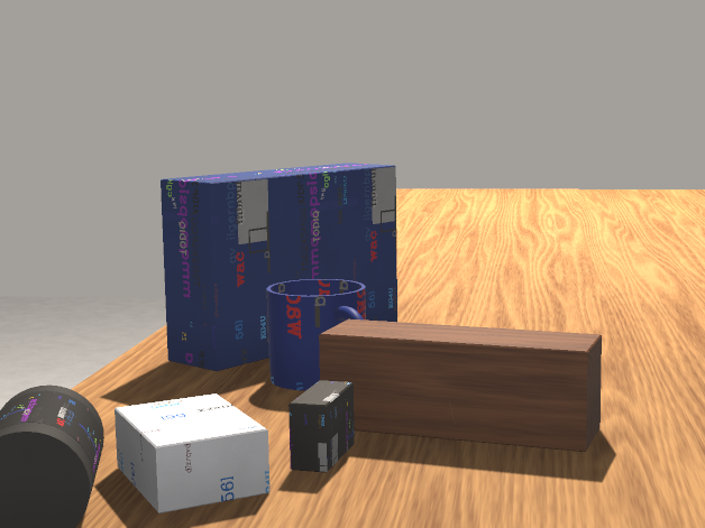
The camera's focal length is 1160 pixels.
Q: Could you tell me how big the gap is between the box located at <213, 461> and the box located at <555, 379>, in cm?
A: 7.3
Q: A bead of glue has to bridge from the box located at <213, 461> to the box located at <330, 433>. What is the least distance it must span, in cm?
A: 2.4
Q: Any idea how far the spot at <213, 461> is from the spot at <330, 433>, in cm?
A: 7.8
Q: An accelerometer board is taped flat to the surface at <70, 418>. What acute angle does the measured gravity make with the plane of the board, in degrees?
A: 53
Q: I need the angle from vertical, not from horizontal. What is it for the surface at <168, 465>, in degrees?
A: 0
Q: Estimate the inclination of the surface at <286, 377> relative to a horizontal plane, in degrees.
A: 88
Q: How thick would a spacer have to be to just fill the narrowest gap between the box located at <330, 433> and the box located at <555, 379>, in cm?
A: 2.7
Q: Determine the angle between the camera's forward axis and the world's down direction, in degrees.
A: 81
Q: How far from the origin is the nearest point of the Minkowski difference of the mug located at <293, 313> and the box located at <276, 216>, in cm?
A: 4.0
